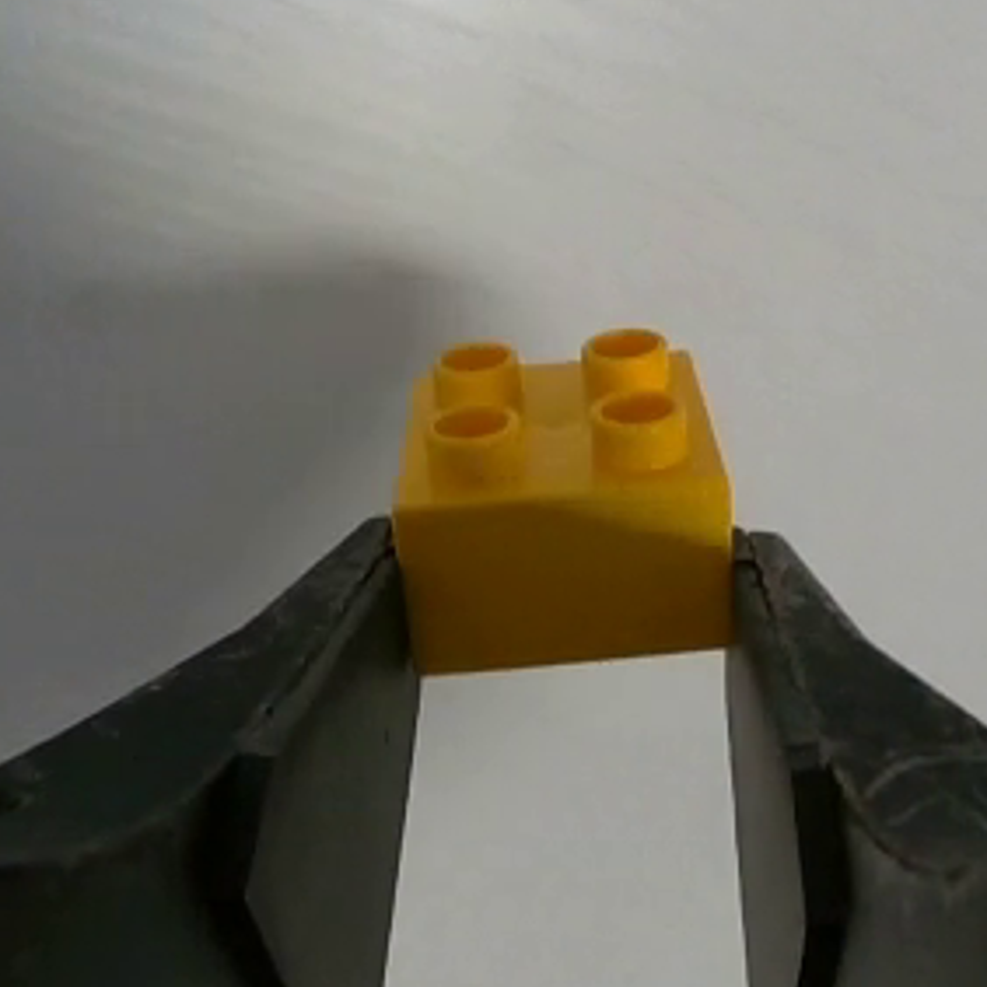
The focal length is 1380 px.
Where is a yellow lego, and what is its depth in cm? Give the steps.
Pixel: (561, 498)
Endpoints: (396, 513), (727, 483)
Size in the image = √((727 − 396)² + (513 − 483)²) = 332 px
Physical size ≈ 3.2 cm
Depth = focal length × physical size ÷ size in the image = 1380 × 3.2 ÷ 332 = 13.3 cm
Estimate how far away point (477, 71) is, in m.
0.19
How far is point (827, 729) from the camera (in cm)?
8.9
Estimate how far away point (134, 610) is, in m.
0.20
